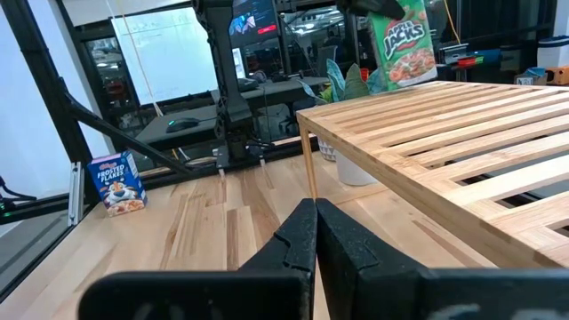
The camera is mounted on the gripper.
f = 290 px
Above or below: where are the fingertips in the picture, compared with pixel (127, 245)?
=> Above.
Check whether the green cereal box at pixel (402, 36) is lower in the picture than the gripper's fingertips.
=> No.
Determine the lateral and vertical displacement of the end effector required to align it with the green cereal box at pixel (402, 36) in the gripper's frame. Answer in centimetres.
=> Right: 15.1 cm, then up: 7.8 cm.
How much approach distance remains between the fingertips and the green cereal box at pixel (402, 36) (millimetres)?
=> 358 mm.
